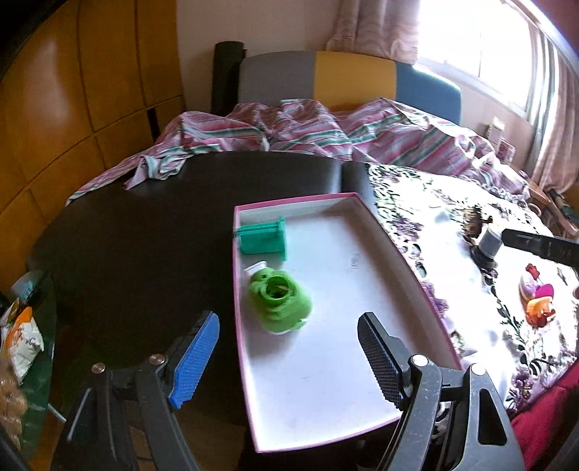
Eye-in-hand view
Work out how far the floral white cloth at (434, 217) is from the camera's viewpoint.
34.7 centimeters.
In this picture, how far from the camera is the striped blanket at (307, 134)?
64.6 centimeters.
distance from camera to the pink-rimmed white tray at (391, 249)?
25.7 centimeters.
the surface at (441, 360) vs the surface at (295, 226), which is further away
The surface at (295, 226).
